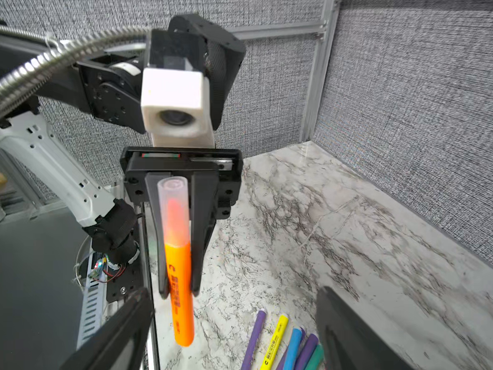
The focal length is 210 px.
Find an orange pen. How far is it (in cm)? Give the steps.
Position in the image: (180, 276)
Edges: (166, 262), (191, 260)
Size in the image = √((191 - 166)² + (262 - 260)²) = 25 px
Actual size ≈ 1.4 cm
Distance from the camera = focal length · actual size / size in the image = 210 · 1.4 / 25 = 11.8 cm
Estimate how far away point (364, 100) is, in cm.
70.3
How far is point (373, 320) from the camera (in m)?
0.393
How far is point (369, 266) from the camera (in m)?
0.471
